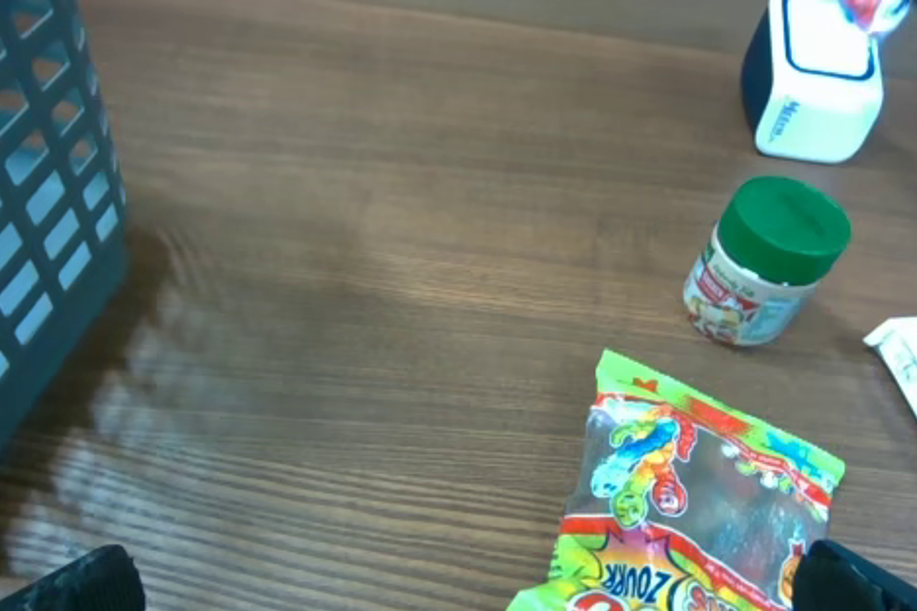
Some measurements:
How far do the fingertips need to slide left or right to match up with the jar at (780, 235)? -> right: 16.6 centimetres
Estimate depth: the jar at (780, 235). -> around 34.1 centimetres
